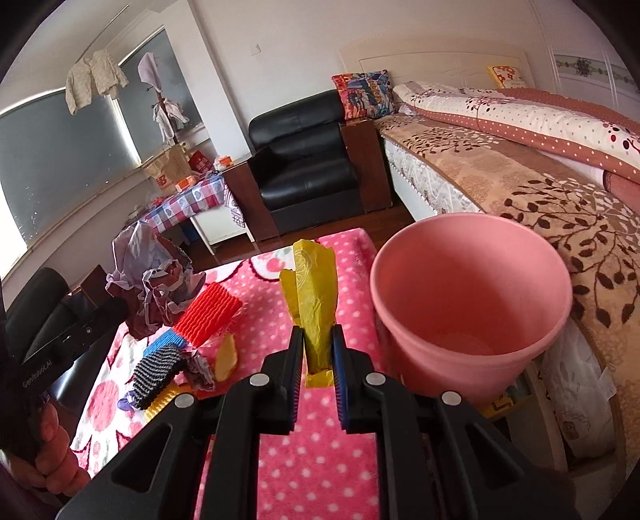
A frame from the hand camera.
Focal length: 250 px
| the surface at (262, 207) observed depth | 1.420 m |
| the surface at (259, 167) observed depth | 1.389 m |
| the surface at (160, 215) observed depth | 1.476 m |
| the surface at (220, 287) observed depth | 0.319 m |
